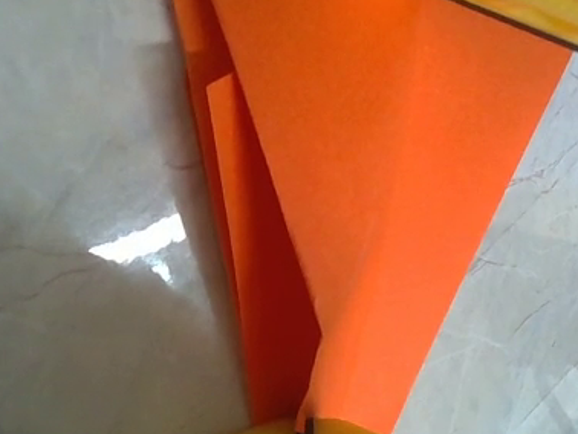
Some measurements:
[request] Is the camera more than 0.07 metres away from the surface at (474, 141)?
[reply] yes
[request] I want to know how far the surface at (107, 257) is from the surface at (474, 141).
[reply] 0.07 metres
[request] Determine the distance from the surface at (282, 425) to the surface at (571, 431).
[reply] 0.17 metres
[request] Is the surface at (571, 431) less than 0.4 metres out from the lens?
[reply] yes
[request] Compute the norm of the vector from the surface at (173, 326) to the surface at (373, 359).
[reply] 0.04 metres
